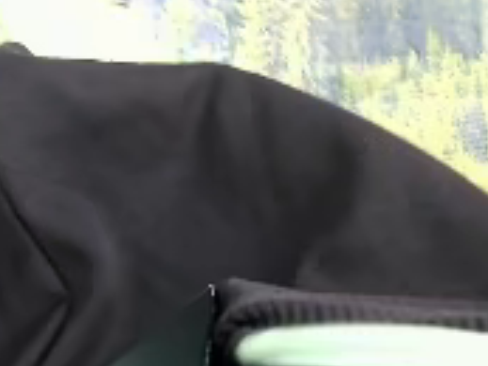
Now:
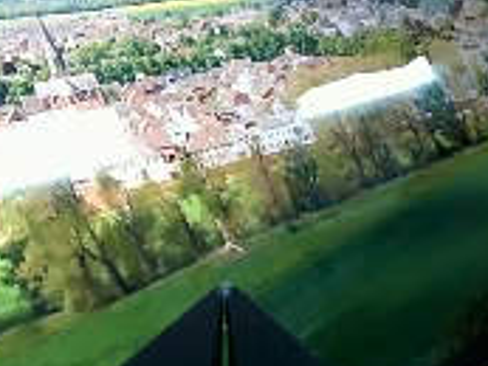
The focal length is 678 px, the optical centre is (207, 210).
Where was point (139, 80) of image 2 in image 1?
out of view
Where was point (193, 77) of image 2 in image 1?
out of view
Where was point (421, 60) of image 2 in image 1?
out of view
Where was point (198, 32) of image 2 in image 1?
out of view
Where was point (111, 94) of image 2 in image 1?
out of view
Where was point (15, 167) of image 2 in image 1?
out of view
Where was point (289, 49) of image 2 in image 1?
out of view
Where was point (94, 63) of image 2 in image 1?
out of view
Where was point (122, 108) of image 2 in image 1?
out of view
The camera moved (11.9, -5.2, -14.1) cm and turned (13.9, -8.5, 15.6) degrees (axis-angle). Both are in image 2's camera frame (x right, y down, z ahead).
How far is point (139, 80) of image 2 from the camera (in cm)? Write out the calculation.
Match in image 1: out of view, so can't triangulate
Depth by eye ≈ 59.8 cm
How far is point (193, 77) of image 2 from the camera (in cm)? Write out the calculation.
Match in image 1: out of view, so can't triangulate
Depth by eye ≈ 62.8 cm
